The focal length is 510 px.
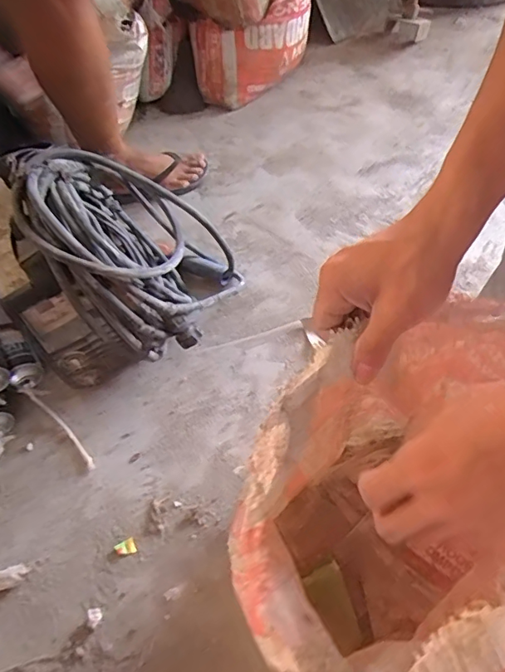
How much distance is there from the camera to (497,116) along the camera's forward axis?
0.28 meters

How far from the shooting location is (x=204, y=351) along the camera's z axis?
2.964 ft

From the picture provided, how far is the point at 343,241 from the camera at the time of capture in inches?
39.48

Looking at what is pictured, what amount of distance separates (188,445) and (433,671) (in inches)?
22.26

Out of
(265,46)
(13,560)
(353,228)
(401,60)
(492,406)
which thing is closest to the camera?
(492,406)

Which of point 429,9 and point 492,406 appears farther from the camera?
point 429,9

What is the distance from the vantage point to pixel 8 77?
1039 mm

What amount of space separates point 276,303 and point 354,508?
1.393 feet

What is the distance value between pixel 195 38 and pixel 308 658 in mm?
1302

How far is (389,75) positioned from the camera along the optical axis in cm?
129.8

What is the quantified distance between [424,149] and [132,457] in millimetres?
897

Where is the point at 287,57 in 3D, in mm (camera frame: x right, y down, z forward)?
(97, -715, 1255)

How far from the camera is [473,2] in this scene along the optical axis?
4.558ft

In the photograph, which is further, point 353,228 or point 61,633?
point 353,228

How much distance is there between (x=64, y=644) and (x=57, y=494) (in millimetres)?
196

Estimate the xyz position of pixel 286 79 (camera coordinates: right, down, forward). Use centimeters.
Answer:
(9.6, -67.5, 128.8)

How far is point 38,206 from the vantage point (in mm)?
660

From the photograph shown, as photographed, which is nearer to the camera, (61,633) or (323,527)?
(323,527)

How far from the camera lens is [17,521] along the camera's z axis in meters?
0.79

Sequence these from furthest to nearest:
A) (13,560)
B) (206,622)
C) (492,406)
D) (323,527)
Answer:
(13,560) > (206,622) > (323,527) > (492,406)

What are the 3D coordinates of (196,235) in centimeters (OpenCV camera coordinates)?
(-10.8, -21.1, 104.4)

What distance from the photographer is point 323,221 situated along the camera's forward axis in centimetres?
103.2

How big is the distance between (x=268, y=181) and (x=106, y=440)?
25.61 inches
